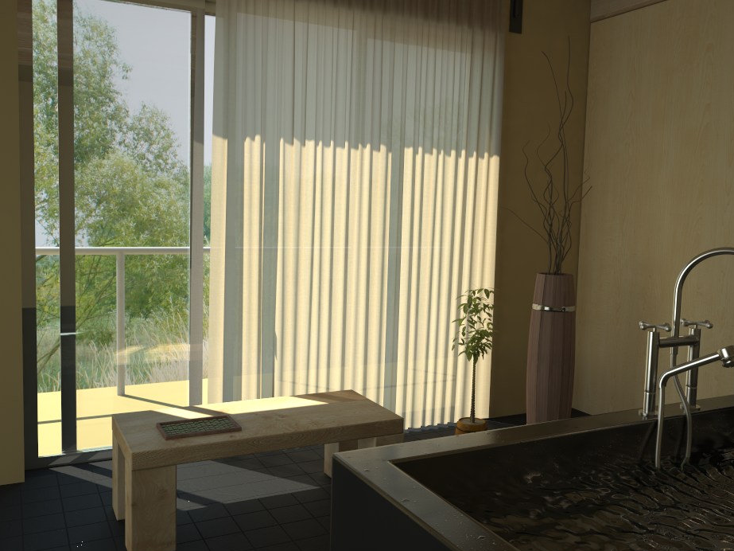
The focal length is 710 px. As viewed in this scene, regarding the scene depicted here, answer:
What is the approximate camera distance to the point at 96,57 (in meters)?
3.36

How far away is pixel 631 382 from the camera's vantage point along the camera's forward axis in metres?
4.26

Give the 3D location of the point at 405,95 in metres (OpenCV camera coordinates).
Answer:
(0.22, -1.00, 3.89)

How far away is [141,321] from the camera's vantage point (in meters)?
3.57

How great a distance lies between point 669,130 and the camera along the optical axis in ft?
13.0

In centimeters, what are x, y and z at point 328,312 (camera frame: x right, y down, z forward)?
(-21, 20, 382)

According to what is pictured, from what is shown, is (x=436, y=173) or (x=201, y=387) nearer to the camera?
(x=201, y=387)

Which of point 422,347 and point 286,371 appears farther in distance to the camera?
point 422,347

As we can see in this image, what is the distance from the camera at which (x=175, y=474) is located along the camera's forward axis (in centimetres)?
259

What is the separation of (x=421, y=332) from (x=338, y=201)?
91 cm

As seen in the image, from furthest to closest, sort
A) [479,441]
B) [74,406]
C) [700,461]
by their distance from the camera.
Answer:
[74,406] → [700,461] → [479,441]

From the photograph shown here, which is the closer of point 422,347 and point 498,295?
point 422,347

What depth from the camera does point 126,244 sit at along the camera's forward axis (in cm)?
350

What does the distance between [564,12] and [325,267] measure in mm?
2249

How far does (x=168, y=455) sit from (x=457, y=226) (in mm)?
2204

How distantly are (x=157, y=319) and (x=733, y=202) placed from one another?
9.91 ft

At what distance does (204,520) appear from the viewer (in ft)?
9.48

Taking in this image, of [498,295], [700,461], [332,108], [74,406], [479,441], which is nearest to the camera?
[479,441]

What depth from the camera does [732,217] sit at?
11.9ft

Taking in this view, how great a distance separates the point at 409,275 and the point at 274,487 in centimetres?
141

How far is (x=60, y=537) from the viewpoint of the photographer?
271 centimetres

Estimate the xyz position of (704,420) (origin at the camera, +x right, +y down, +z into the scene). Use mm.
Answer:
(936, 400, 1956)

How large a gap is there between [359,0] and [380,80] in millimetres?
422
